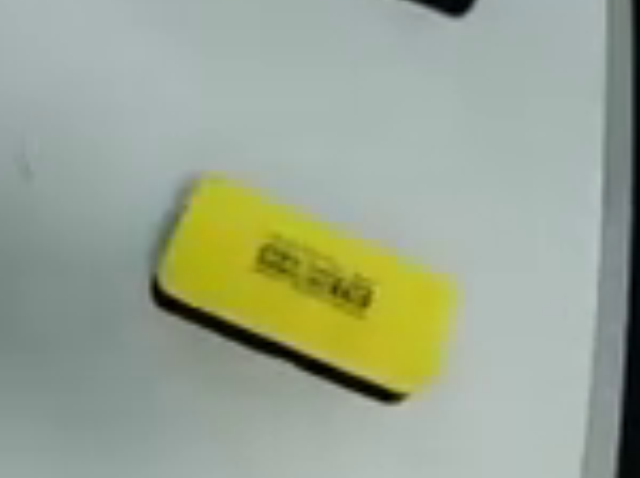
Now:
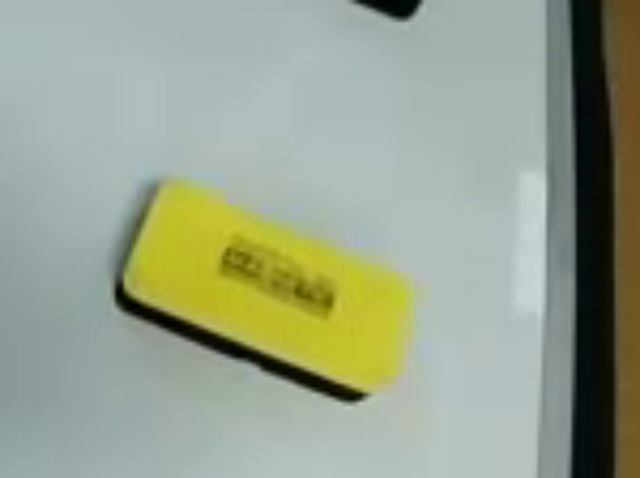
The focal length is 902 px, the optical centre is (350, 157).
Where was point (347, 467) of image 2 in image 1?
[384, 468]
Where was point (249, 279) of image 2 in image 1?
[285, 277]
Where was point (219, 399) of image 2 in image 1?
[256, 398]
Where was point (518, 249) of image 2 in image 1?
[570, 250]
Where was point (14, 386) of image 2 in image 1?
[51, 379]
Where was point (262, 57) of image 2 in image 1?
[312, 57]
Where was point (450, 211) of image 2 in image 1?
[500, 211]
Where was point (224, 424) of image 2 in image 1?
[258, 421]
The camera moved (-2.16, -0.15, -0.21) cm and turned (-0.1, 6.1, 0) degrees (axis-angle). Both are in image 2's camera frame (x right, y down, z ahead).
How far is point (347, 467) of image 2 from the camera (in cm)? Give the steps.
In image 1: (384, 468)
Lens distortion: too large to triangulate
Depth by eye: about 33.4 cm
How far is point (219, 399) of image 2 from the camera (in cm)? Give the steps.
In image 1: (256, 398)
Lens distortion: too large to triangulate
Depth by eye: about 32.8 cm
